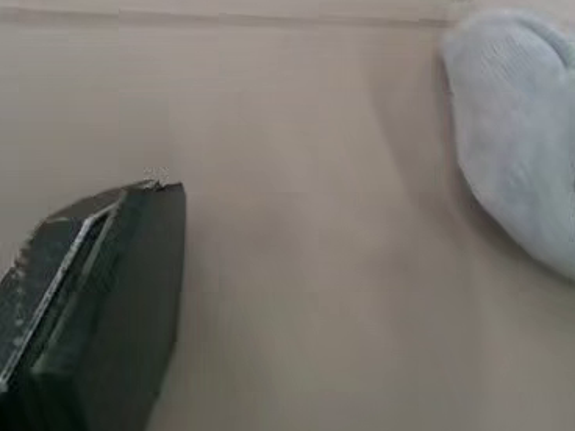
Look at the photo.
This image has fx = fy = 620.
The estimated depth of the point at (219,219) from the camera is 0.12 metres.
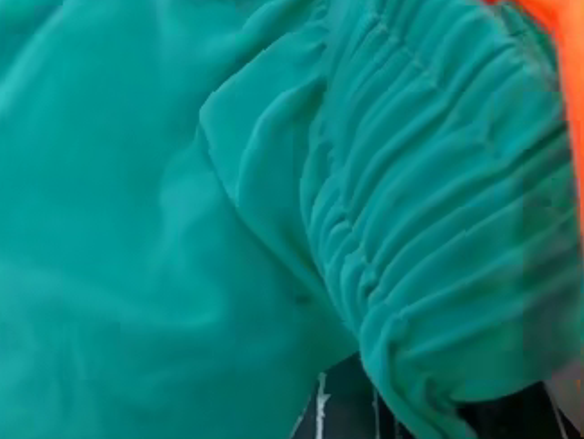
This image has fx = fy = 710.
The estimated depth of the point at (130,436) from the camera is 0.09 metres.
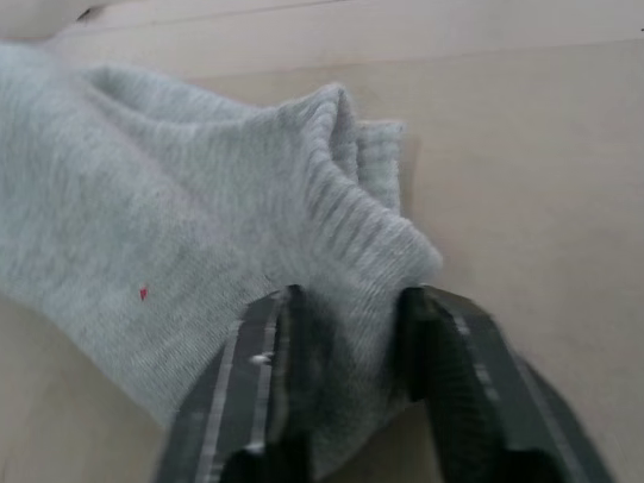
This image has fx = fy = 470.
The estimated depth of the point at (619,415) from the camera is 0.09 metres.
